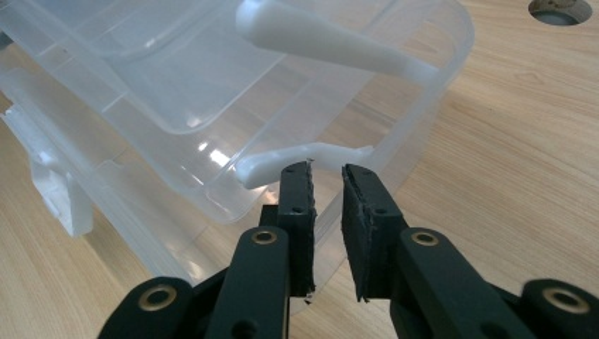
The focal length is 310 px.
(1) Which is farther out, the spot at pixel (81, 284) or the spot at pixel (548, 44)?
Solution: the spot at pixel (548, 44)
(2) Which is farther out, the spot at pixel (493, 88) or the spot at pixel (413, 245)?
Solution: the spot at pixel (493, 88)
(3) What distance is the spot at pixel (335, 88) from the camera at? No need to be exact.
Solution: 275 millimeters
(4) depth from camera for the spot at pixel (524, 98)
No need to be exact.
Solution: 244 millimeters
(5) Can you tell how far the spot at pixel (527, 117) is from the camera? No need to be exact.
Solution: 235 millimeters
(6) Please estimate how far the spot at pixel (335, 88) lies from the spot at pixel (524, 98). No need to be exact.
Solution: 152 millimeters
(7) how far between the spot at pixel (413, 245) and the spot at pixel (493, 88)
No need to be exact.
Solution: 247 millimeters
